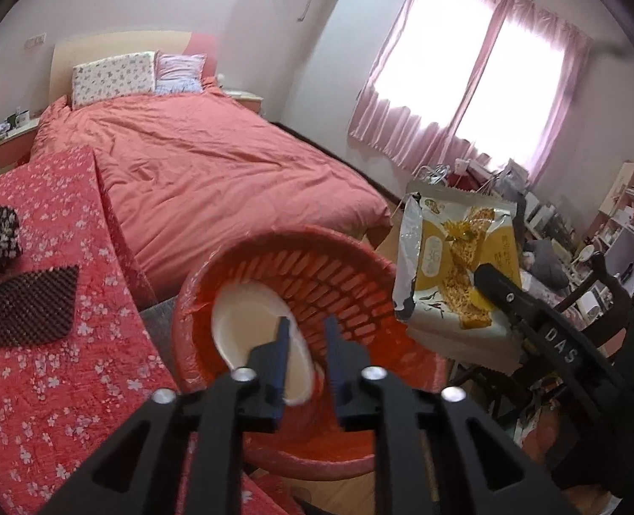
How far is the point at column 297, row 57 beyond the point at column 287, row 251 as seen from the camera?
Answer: 1.93 metres
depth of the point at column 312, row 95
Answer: 2.40 metres
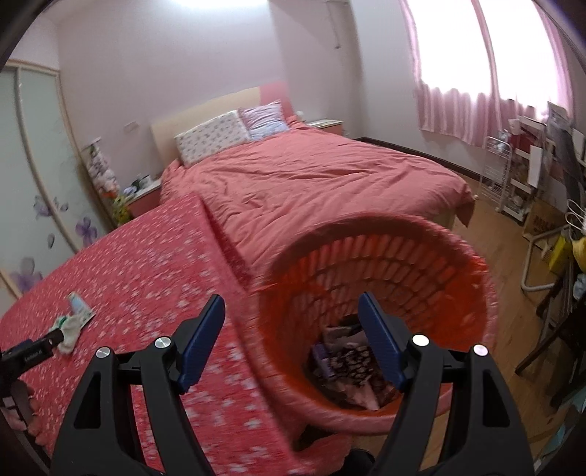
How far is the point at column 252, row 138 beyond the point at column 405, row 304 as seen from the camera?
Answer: 1.57 metres
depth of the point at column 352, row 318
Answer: 0.40 metres
